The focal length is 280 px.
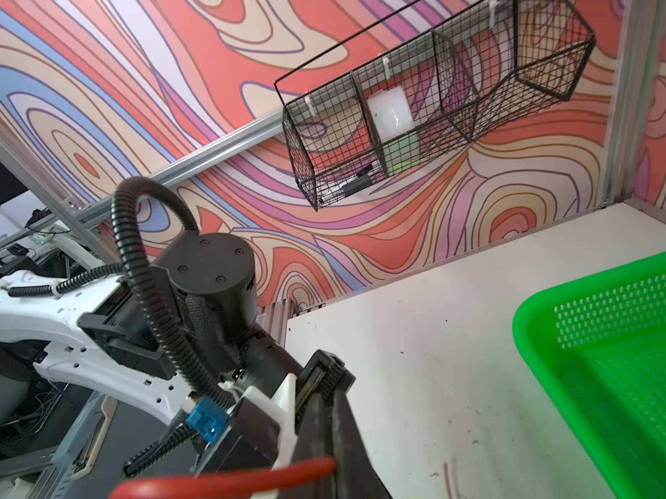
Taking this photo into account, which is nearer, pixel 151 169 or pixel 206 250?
pixel 206 250

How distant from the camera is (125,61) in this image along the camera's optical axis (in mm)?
432

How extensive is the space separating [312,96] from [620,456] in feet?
1.847

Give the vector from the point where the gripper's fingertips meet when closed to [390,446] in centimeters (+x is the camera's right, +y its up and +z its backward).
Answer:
(8.3, -20.6, -29.5)

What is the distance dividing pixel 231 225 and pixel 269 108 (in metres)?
0.242

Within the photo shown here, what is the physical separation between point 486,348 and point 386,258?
0.927 feet

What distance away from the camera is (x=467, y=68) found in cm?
45.4

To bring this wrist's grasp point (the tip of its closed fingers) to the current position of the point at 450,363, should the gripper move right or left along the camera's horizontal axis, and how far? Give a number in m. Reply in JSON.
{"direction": "right", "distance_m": 0.186}

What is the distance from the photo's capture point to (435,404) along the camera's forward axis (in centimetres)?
40.7

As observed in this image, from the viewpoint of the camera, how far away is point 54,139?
1.594 ft

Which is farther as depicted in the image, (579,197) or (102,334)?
(579,197)

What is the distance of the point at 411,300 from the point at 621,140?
462 mm

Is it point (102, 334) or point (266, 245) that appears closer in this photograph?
point (102, 334)

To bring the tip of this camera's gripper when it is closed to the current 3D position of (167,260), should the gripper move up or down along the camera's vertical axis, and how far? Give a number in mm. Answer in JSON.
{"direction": "up", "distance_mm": 43}

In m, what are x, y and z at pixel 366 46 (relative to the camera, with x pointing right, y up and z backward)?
(0.051, 0.298, -0.438)

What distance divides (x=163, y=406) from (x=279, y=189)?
384 mm

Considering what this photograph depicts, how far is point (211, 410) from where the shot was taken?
13.3 centimetres

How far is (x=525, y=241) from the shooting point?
1.843 feet

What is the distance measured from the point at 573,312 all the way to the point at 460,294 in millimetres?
179

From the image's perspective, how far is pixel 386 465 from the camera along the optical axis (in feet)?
1.232

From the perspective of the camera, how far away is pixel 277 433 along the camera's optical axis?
131 mm

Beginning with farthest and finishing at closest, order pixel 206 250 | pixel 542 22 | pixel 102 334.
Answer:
pixel 542 22, pixel 102 334, pixel 206 250

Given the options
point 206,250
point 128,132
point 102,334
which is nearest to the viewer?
point 206,250

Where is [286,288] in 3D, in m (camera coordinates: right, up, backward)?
(-0.119, -0.092, -0.702)

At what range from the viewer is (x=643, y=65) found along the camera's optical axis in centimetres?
45.6

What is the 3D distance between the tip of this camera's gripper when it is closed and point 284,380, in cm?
12.6

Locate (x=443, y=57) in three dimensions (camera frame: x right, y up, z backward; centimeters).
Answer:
(16.8, 27.6, -43.1)
